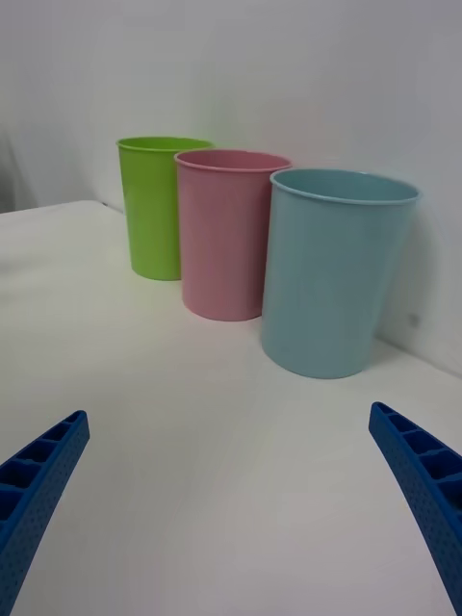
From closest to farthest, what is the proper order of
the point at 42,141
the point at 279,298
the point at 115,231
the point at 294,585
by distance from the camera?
the point at 294,585 → the point at 279,298 → the point at 115,231 → the point at 42,141

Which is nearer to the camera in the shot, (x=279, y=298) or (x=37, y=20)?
(x=279, y=298)

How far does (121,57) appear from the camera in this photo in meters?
0.77

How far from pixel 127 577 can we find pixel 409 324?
17.20 inches

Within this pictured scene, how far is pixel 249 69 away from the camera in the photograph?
564mm

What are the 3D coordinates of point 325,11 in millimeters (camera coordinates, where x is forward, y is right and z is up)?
(460, 121, 369)

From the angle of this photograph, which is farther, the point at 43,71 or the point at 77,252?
the point at 43,71

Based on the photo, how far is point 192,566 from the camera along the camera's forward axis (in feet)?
0.92

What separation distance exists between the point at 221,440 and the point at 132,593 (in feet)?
0.49

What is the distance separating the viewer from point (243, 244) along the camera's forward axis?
50.7cm

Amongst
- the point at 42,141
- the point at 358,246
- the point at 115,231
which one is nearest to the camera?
the point at 358,246

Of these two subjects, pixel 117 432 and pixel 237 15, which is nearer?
pixel 117 432

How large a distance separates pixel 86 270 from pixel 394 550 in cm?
62.4

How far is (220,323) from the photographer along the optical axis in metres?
0.57

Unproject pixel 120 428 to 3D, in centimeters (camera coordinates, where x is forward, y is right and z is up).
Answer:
(38.8, -10.9, -12.1)

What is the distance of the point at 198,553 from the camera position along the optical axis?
28.7 cm

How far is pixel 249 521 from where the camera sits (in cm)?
31.1

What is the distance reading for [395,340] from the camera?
1.750 ft

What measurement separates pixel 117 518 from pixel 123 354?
0.731 ft

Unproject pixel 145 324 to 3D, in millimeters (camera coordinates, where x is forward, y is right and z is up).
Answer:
(555, -119, -20)

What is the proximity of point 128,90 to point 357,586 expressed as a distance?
2.947ft

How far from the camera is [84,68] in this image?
2.891ft

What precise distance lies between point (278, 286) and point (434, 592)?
0.30m
